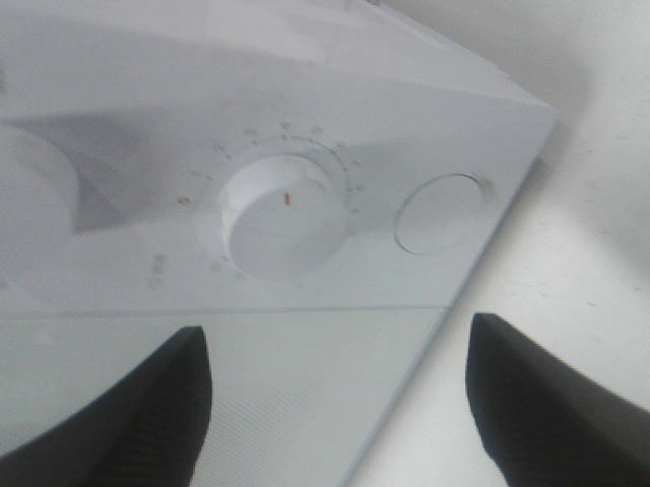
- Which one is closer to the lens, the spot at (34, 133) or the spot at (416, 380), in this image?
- the spot at (34, 133)
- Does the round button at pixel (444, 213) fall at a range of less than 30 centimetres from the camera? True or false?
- true
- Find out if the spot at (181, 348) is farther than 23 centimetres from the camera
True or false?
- false
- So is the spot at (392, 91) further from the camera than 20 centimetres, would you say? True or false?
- false
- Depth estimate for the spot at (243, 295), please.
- 18 centimetres
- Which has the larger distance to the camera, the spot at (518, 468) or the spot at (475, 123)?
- the spot at (475, 123)
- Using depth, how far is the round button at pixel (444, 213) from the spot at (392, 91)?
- 5 centimetres
